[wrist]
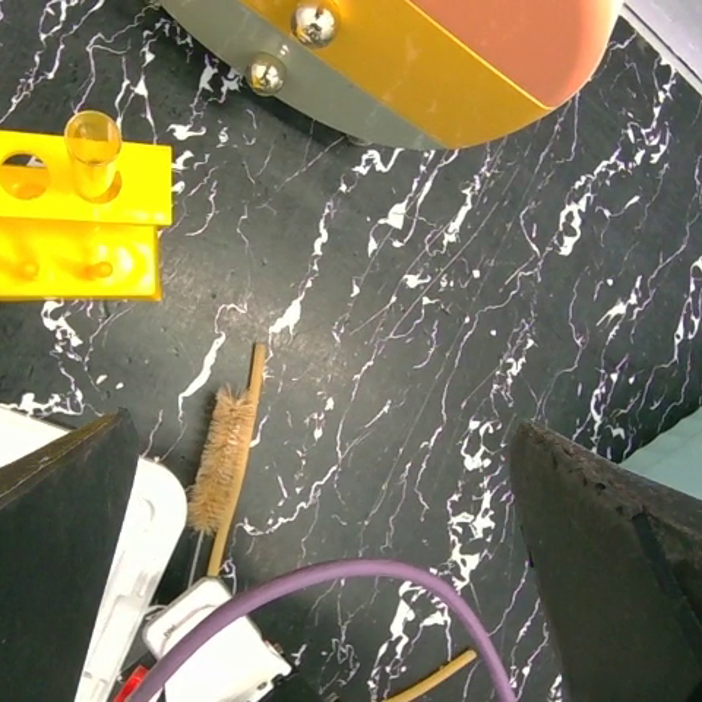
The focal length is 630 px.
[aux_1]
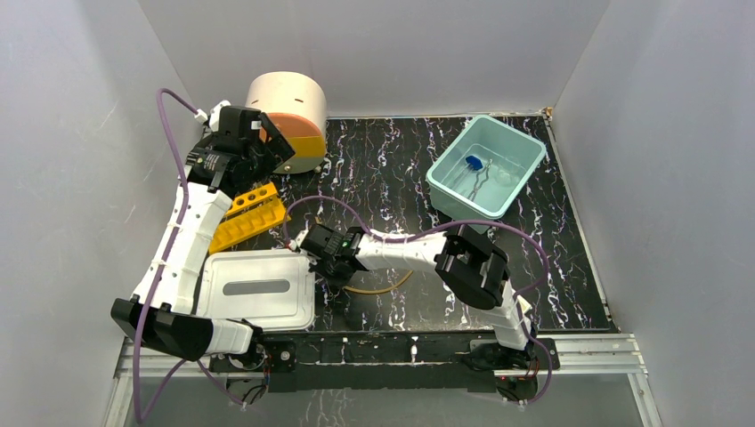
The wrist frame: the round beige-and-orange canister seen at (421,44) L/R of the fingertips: Right.
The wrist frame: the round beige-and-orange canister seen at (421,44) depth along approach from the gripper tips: 20.5 centimeters.
